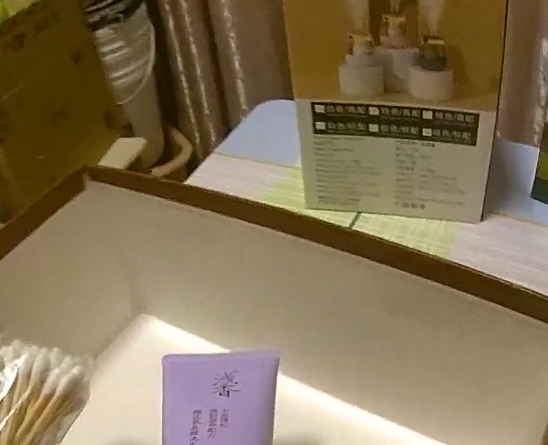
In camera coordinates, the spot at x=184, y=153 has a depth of 1.47 meters.
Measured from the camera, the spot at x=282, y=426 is 0.27 meters away.
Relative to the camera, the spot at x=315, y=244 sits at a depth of 0.22 meters.
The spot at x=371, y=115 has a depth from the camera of 0.34 meters.
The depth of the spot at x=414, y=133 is 0.34 meters.
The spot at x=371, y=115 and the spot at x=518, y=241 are 0.13 meters apart.
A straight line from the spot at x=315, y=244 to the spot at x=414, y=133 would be 0.16 meters long.
